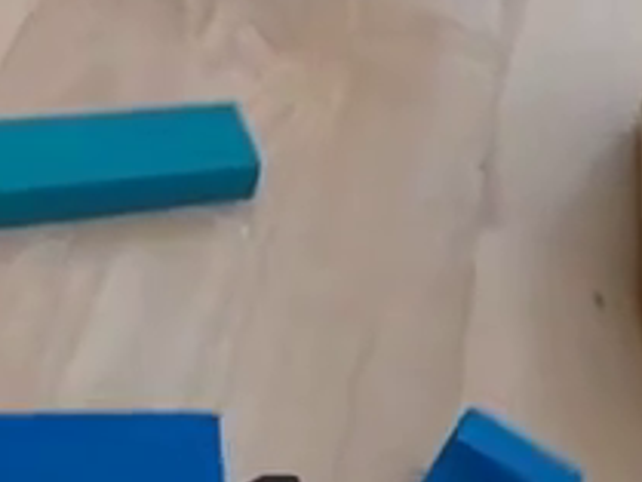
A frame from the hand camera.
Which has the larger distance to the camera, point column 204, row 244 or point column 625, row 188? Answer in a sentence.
Point column 625, row 188 is further.
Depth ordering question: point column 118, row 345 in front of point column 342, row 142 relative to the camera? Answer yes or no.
yes
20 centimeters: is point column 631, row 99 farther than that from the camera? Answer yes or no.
yes
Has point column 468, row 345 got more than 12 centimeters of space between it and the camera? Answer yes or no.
yes
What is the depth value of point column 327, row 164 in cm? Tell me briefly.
About 29.1 centimeters.
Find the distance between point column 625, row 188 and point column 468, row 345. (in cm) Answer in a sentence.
The distance is about 9.0 centimeters.
